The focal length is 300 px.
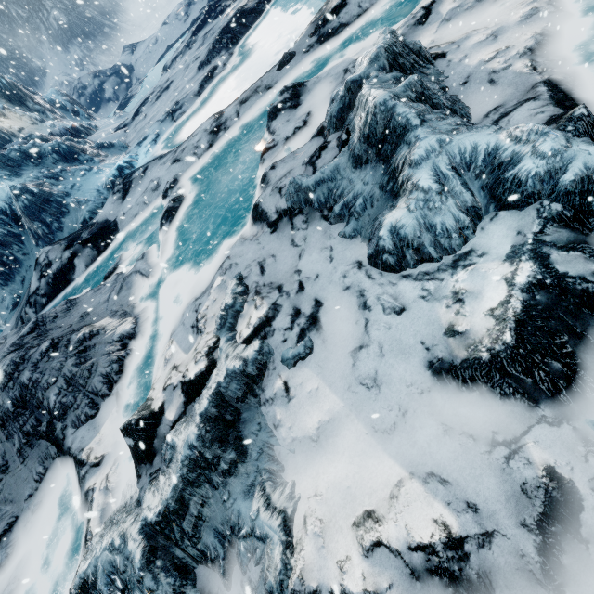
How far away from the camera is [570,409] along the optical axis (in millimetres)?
2461

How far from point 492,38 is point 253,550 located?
8.29m

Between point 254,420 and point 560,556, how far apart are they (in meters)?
3.07

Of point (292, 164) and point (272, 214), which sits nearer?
point (272, 214)

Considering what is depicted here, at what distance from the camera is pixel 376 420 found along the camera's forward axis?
3203 millimetres

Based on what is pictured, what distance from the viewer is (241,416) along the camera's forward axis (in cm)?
405

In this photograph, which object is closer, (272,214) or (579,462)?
(579,462)

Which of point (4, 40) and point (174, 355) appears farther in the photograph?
point (4, 40)

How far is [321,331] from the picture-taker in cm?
416

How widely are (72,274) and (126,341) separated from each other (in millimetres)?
7943

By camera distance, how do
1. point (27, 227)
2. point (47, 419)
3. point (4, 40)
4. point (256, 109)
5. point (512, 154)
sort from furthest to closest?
point (4, 40) > point (27, 227) > point (256, 109) > point (47, 419) > point (512, 154)

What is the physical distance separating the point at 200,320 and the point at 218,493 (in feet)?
9.49

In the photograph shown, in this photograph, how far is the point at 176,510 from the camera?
3656 mm

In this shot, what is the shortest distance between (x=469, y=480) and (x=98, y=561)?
183 inches

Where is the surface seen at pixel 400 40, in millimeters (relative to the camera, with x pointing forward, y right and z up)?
(5227, 1821, 4516)

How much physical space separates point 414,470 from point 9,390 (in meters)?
8.82

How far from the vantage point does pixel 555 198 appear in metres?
2.94

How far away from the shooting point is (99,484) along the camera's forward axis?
5.19 meters

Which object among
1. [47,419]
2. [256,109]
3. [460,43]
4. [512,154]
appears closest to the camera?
[512,154]

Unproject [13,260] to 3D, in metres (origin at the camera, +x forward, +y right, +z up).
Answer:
(16.44, -15.69, 2.03)

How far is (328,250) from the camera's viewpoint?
4.76 m

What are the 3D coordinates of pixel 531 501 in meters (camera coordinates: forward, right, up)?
(2.26, 1.78, -1.56)

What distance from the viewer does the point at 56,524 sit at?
566 centimetres
